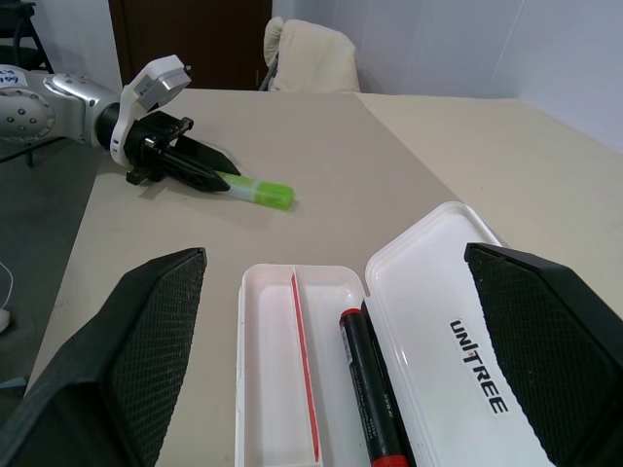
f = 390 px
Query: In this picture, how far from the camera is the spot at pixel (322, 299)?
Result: 29.2 centimetres.
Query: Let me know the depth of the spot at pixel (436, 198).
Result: 43.5 centimetres.
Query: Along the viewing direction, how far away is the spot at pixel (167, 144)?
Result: 37.6 centimetres.
